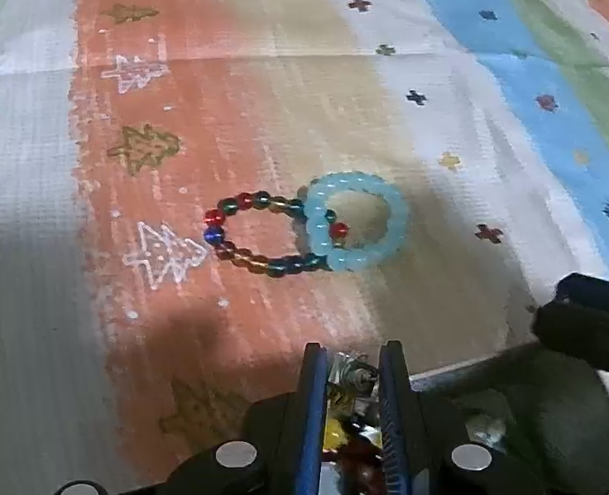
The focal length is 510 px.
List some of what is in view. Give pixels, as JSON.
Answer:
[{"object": "blue bracelet", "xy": [356, 220]}]

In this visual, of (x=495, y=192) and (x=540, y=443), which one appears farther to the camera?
(x=495, y=192)

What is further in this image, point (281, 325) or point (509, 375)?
point (281, 325)

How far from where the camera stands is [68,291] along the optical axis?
22.2 cm

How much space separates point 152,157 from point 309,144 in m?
0.095

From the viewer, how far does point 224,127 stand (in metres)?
0.299

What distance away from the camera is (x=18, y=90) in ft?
0.905

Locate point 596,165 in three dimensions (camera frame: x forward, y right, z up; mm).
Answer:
(376, 245, 70)

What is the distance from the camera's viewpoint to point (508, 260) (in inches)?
11.56

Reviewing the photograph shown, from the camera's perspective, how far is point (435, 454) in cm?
7.8

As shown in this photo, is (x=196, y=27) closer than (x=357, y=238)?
No

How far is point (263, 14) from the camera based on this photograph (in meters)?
0.371

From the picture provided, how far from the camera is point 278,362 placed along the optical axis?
0.232 metres

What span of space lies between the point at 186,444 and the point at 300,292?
9.4cm

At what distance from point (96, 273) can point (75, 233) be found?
2.6 cm

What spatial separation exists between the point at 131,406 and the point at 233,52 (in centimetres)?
24.6

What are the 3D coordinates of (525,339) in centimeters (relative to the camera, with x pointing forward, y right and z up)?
(26.2, 12.3, -5.2)

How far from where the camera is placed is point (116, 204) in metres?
0.254
